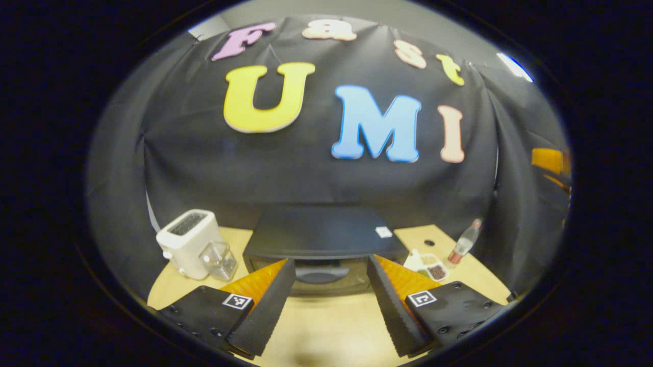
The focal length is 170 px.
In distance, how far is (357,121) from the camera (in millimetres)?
562

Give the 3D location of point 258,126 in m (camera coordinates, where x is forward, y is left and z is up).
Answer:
(0.526, 0.253, 0.259)

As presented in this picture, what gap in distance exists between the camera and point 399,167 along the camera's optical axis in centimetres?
63.6

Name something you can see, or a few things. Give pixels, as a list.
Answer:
- electric oven [321,245]

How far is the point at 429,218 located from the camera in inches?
30.11

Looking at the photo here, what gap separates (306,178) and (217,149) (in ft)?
1.316

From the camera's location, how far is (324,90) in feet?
1.671

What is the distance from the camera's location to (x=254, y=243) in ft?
0.933

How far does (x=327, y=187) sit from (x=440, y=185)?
1.881ft

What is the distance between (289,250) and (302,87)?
0.595m

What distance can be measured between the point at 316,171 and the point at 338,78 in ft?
1.425

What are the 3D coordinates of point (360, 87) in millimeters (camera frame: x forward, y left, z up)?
(515, -131, 449)

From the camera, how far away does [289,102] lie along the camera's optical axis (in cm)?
50.6

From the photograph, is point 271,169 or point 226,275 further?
point 271,169

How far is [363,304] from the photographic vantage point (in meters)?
0.288

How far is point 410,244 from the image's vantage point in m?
0.517

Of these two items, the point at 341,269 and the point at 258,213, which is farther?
the point at 258,213

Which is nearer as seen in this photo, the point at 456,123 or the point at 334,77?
the point at 334,77
